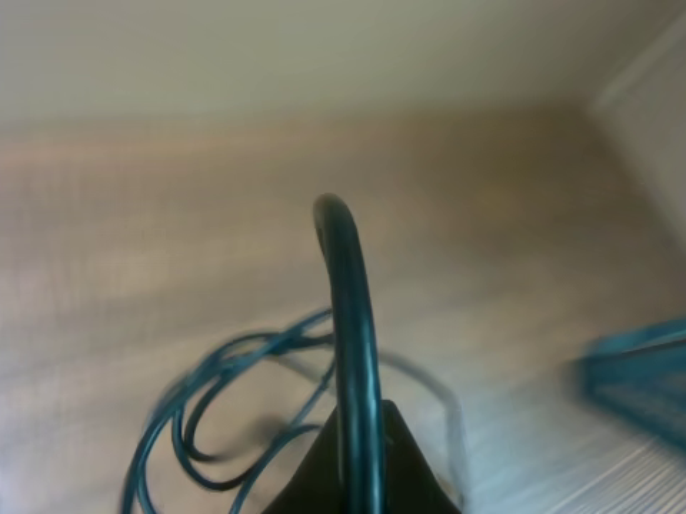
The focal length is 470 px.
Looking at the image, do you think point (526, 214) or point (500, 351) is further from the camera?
point (526, 214)

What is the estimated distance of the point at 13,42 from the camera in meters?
0.383

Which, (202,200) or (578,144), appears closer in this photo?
(202,200)

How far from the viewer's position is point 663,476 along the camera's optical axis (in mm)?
483

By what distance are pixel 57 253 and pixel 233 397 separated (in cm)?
19.3

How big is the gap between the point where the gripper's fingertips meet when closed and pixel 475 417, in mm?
397

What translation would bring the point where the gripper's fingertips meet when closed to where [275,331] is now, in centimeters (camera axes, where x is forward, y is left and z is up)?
(33.5, 6.7, -3.5)

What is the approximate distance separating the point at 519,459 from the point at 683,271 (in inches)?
16.85

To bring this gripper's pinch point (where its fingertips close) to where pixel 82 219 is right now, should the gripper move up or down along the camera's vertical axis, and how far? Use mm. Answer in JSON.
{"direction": "up", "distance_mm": 68}

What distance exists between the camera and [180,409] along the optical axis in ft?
1.241

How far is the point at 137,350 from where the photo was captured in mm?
389

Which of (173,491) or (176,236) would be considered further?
(176,236)

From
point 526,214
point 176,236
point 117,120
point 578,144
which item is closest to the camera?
point 176,236

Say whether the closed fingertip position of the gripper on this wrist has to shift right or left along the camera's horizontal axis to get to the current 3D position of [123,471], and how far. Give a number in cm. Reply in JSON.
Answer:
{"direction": "left", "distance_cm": 16.6}

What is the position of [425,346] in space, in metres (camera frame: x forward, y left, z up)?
(0.469, -0.084, -0.091)

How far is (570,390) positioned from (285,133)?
1.422ft

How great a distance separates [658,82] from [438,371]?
0.634m

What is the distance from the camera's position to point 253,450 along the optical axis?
380 millimetres

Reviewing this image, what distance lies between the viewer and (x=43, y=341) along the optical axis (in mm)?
372

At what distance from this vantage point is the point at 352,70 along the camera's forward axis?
0.553 metres

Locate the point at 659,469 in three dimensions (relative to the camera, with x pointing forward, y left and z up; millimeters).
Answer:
(486, -350, -235)

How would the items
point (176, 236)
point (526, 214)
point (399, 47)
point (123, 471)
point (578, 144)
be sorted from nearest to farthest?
point (123, 471) < point (176, 236) < point (399, 47) < point (526, 214) < point (578, 144)

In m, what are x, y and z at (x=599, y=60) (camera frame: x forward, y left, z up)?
(0.720, -0.414, 0.318)

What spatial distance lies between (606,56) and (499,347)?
537 mm

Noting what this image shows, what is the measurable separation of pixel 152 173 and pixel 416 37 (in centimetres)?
33.4

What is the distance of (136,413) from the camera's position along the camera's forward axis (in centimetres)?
36.8

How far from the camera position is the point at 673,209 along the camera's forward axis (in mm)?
715
